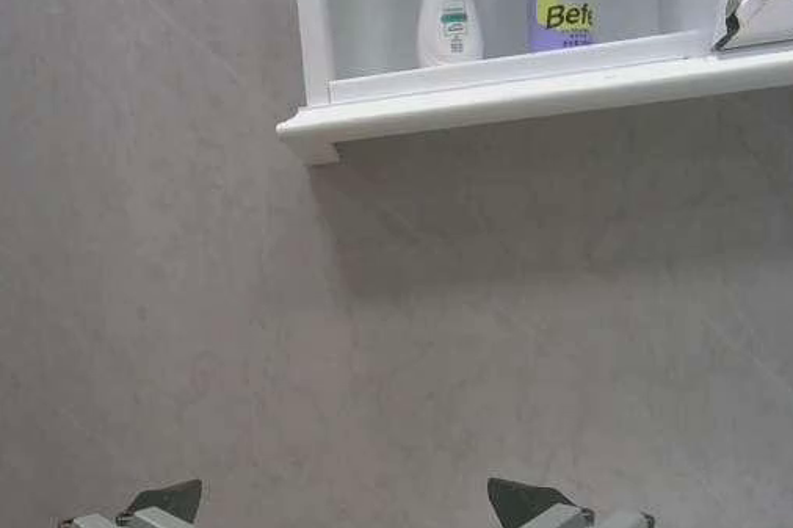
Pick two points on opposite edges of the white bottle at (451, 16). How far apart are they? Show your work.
Physical span: about 4.1 cm
Endpoints: (420, 16), (477, 16)
Span in the image = 477 - 420 = 57 px
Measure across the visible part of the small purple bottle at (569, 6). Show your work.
Physical span: about 4.4 cm
Endpoints: (528, 8), (592, 6)
Span in the image = sqrt((592 - 528)^2 + (8 - 6)^2) = 64 px
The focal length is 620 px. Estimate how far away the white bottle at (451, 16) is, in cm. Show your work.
Distance = focal length * physical span / span in the image = 620 * 4.1 / 57 = 44.6 cm
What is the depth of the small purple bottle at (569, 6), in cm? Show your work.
Distance = focal length * physical span / span in the image = 620 * 4.4 / 64 = 42.6 cm
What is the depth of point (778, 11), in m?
0.380
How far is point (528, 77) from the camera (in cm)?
41.5
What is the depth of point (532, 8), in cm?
44.5
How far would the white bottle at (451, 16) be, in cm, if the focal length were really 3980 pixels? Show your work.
Distance = focal length * physical span / span in the image = 3980 * 4.1 / 57 = 286.3 cm
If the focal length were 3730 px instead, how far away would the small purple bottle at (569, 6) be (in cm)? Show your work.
Distance = focal length * physical span / span in the image = 3730 * 4.4 / 64 = 256.4 cm
